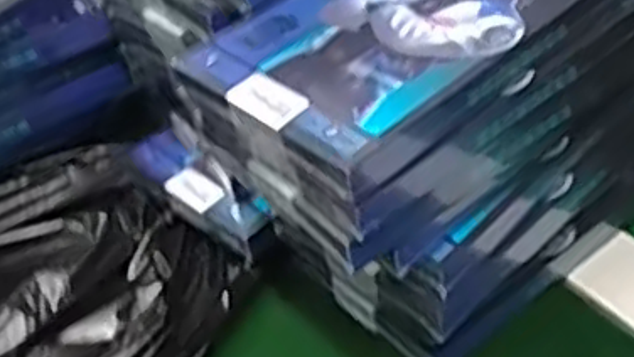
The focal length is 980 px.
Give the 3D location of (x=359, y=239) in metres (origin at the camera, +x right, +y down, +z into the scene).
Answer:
(0.014, 0.020, 0.327)

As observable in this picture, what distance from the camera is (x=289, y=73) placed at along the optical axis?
34.8 cm

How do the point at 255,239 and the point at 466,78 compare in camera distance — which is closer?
the point at 466,78

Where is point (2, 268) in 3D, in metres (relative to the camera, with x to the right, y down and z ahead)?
(-0.145, 0.041, 0.478)

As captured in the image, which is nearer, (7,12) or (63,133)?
(7,12)

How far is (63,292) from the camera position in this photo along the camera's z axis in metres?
0.468

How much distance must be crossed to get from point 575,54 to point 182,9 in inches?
6.30

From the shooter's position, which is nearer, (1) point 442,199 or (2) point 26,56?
(1) point 442,199

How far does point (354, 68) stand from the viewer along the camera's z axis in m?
0.345

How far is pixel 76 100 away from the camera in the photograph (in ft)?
1.640

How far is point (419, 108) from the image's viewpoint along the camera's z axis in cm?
32.6

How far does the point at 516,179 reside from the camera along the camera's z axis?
0.381 meters

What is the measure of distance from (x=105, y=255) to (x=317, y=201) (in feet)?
0.539

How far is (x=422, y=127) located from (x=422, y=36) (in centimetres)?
4.4

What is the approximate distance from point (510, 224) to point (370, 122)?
93 mm

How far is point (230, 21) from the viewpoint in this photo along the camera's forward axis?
14.99 inches

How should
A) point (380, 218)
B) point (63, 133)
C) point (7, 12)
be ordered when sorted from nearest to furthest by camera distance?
point (380, 218) → point (7, 12) → point (63, 133)

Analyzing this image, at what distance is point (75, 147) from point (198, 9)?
148mm

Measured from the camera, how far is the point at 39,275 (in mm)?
472

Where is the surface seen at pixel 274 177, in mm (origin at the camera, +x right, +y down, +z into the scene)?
(-15, 0, 356)

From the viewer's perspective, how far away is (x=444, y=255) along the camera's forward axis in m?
0.366

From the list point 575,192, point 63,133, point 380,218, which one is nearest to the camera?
point 380,218
